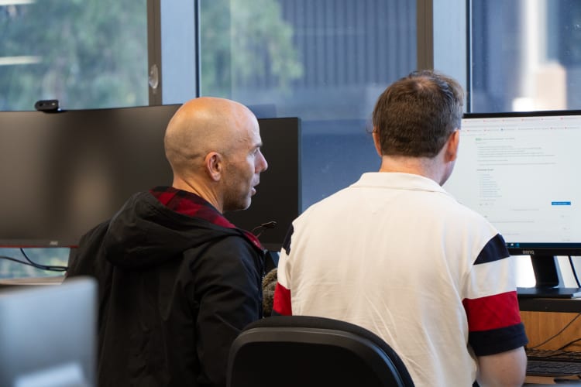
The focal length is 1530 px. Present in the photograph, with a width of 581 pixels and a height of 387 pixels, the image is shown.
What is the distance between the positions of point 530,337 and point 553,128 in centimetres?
60

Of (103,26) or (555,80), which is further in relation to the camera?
(103,26)

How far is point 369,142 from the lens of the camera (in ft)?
19.7

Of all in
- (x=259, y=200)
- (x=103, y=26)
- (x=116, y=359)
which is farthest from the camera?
(x=103, y=26)

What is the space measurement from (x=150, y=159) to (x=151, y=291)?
229 centimetres

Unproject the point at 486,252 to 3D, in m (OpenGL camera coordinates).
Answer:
(0.35, -0.10, -2.70)

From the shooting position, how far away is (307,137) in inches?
241

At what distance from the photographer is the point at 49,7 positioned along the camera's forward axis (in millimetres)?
7078

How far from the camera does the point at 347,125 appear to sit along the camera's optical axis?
6066mm

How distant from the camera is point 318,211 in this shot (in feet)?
9.88

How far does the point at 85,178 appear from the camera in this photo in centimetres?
570

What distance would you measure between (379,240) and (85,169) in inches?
121

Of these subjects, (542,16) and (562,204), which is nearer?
(562,204)

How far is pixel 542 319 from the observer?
13.7ft

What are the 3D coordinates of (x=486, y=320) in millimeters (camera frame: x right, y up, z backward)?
(349, -226, -2713)

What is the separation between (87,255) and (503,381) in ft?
3.78

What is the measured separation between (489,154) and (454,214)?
1.71 meters

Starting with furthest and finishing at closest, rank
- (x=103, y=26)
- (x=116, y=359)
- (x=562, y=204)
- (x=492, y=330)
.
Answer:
1. (x=103, y=26)
2. (x=562, y=204)
3. (x=116, y=359)
4. (x=492, y=330)

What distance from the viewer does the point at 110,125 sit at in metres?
5.71

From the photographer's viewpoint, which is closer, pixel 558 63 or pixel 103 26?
pixel 558 63

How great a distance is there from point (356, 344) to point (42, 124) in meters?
3.83

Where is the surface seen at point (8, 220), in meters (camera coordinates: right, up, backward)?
(-1.08, -0.11, -5.84)

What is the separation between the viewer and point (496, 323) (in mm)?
2707
